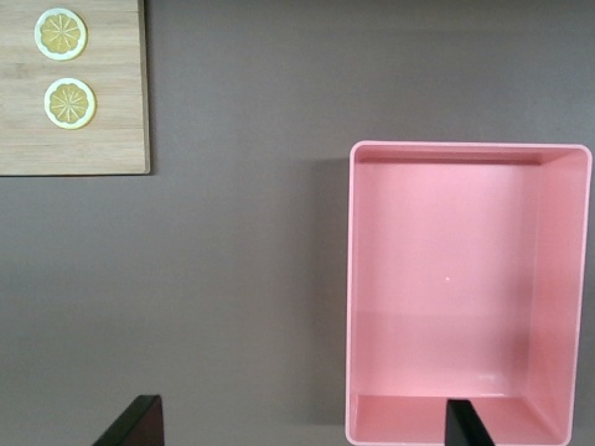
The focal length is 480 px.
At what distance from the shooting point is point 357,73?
565mm

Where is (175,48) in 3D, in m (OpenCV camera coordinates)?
(-0.143, -0.206, 0.584)

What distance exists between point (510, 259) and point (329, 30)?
1.148 ft

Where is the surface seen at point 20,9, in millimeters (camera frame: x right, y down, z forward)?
(-318, -247, 586)

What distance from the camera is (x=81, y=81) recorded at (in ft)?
1.921

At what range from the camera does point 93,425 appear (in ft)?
2.095

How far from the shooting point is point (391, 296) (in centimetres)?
58.3

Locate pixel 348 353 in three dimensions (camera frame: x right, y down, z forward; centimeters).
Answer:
(5.4, 13.6, 49.1)

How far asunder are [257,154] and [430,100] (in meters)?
0.216

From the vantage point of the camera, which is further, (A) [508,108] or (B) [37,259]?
(B) [37,259]

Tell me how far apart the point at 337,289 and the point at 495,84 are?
1.014 feet

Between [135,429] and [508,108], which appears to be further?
[508,108]

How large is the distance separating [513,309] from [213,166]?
407mm

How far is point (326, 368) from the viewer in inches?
23.67

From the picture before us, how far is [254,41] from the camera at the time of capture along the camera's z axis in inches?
22.60

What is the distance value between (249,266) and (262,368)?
131 millimetres

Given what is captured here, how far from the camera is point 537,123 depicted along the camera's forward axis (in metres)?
0.548

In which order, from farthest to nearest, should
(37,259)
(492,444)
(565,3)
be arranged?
(37,259) → (565,3) → (492,444)

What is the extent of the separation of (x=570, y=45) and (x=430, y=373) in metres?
0.430

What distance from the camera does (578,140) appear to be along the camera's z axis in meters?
0.545

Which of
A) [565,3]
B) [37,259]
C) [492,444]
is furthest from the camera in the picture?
[37,259]

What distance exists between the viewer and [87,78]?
58.6 cm
